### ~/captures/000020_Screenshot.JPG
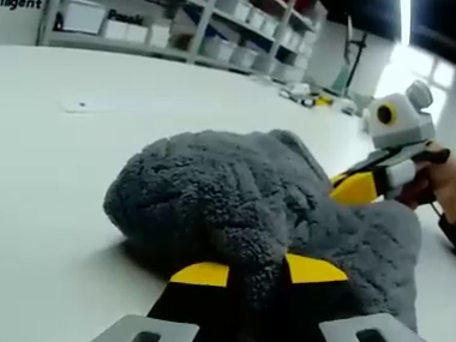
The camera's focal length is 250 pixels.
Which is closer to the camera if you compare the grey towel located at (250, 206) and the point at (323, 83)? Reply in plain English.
That would be the grey towel located at (250, 206).
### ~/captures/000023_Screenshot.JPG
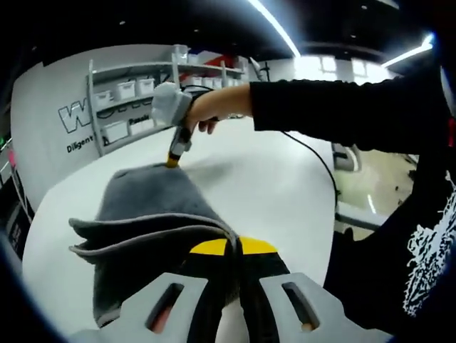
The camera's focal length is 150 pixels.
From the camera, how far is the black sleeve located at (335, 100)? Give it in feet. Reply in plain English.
Roughly 0.6 feet.
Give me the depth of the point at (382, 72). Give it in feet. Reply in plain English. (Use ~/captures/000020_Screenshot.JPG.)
It's 15.6 feet away.
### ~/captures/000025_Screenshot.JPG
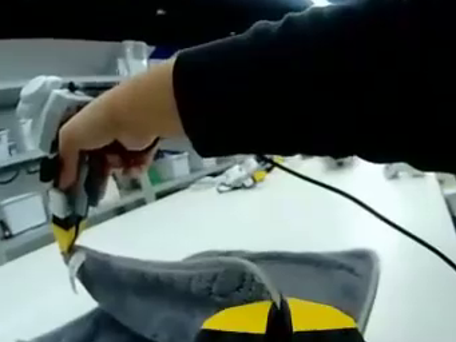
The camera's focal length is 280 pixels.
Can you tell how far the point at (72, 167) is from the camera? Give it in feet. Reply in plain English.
0.8 feet, roughly.
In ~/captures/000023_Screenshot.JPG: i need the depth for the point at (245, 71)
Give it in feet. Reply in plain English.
Its depth is about 14.2 feet.
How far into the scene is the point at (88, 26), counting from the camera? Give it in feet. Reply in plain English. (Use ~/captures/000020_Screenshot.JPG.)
It's roughly 5.6 feet from the lens.
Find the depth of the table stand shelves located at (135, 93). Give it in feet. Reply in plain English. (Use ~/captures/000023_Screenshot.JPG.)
The table stand shelves located at (135, 93) sits about 5.7 feet away.
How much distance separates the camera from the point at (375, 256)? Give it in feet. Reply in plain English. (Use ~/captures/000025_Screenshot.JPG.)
1.0 feet.
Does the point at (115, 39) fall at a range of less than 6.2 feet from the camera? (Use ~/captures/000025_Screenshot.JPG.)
no
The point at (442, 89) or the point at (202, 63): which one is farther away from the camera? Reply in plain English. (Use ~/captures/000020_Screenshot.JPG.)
The point at (442, 89) is the more distant one.
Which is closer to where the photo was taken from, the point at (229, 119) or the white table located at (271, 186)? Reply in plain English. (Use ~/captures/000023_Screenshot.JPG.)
Closer: the white table located at (271, 186)
